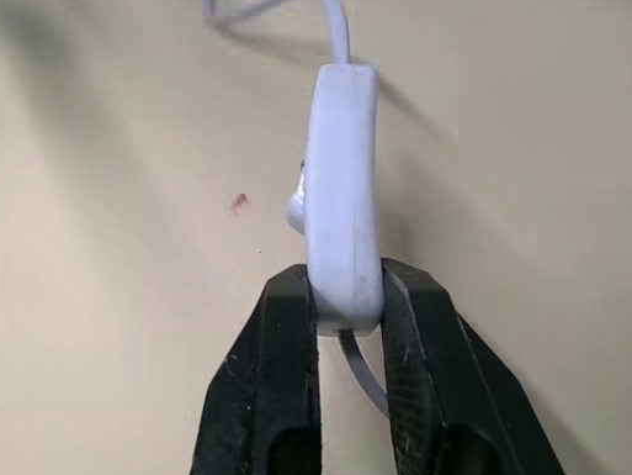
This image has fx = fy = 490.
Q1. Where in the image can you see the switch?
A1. <340, 191>

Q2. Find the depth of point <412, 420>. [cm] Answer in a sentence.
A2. From the viewpoint of this photo, point <412, 420> is 7.1 cm away.

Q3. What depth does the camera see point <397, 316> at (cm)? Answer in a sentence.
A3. The camera sees point <397, 316> at a depth of 8.0 cm.

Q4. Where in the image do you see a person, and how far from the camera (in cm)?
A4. I can't answer that: there isn't a person in the photo.

